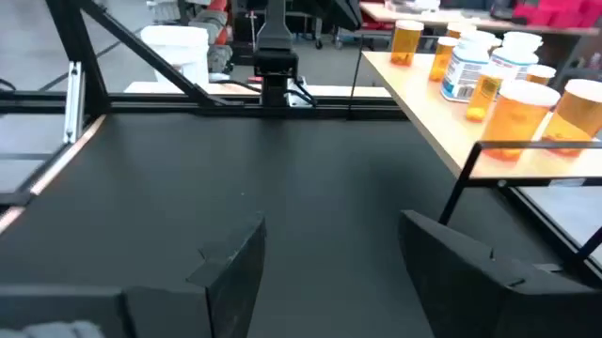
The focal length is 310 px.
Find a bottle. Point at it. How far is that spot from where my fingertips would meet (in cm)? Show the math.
Where the fingertips would meet: pixel (332, 221), depth ≈ 10.9 cm
Bottle: pixel (471, 51), depth ≈ 37.7 cm
Ahead = object depth − fingertip depth = 37.7 − 10.9 = 26.8 cm
Right of the fingertips ≈ 20.1 cm
Down from the fingertips ≈ -16.8 cm
Distance = √(ahead² + right² + down²) = √(26.8² + 20.1² + (-16.8)²) = 37.5 cm
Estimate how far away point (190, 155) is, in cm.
51.9
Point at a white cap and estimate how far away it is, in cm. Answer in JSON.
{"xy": [521, 90], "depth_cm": 27.7}
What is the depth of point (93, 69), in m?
0.57
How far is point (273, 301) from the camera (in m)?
0.32
